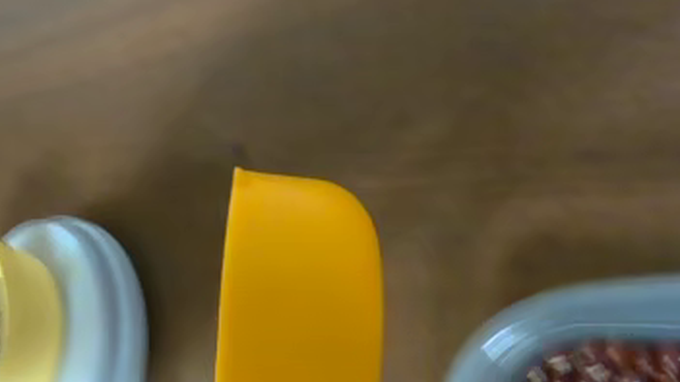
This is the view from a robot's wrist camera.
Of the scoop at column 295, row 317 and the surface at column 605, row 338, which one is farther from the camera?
The surface at column 605, row 338.
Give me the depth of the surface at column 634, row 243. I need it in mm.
238 millimeters.
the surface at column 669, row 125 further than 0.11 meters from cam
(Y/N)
Y.
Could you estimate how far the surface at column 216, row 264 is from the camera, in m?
0.333 meters.
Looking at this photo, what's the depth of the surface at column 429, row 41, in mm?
299 millimeters.
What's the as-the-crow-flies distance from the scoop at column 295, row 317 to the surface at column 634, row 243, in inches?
6.7 inches.
